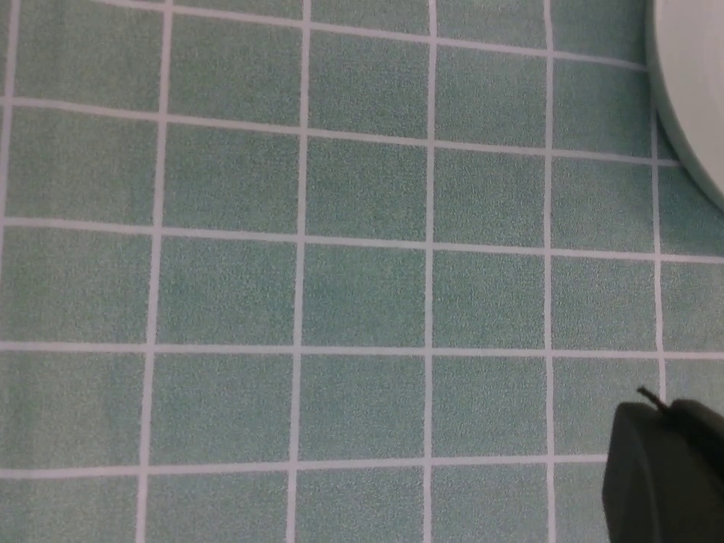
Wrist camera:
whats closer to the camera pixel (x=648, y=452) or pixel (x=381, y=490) pixel (x=648, y=452)
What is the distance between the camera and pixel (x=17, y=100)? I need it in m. about 0.230 m
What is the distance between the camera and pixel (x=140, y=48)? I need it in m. about 0.241 m
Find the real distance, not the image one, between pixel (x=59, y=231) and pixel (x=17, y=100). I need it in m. about 0.045 m
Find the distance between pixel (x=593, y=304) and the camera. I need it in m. about 0.269 m
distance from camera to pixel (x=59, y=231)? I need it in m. about 0.228 m
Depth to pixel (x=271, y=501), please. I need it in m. about 0.233 m
